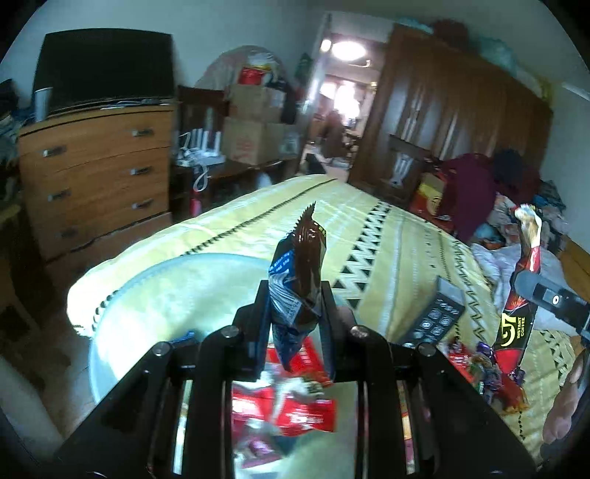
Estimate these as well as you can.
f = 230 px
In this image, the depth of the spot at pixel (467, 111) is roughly 4.5 feet.
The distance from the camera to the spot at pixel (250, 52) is 4.4 feet.
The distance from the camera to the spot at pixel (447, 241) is 3.5 feet.
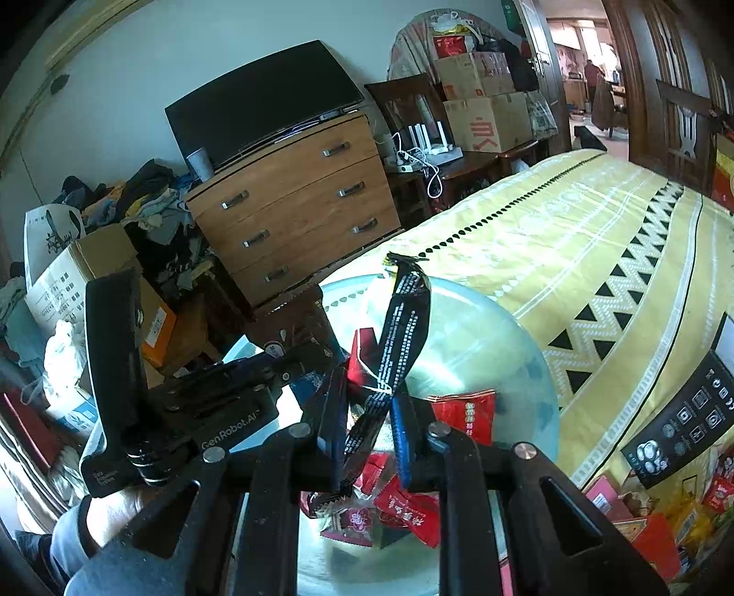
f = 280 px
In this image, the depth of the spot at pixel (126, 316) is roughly 0.3 feet.
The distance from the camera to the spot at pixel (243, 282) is 3.5 feet.
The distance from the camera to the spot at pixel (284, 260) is 3.6 feet.
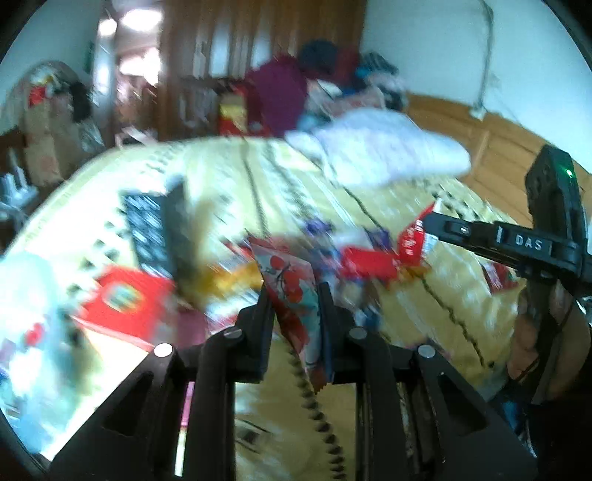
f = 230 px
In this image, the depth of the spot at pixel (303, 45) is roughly 4.8 feet.
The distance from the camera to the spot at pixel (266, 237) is 1.7 feet.
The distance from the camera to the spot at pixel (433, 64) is 3.2 feet.
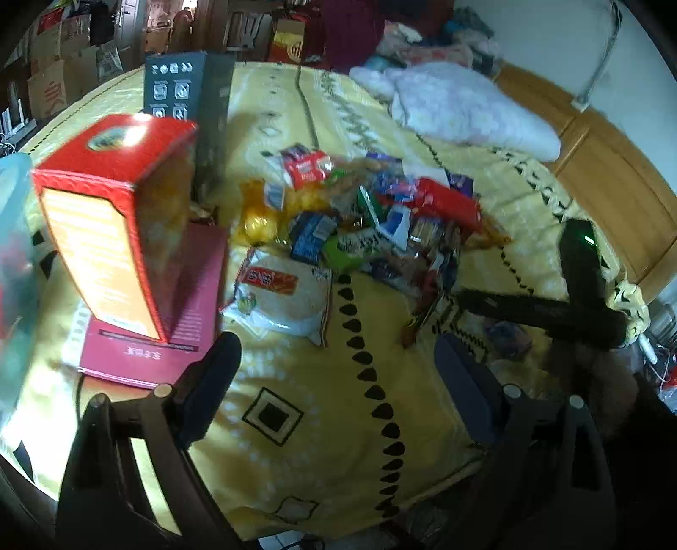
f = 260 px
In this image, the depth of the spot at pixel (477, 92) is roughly 2.2 feet.
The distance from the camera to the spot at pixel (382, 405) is 0.6 feet.
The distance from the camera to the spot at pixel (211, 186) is 1.0 feet.
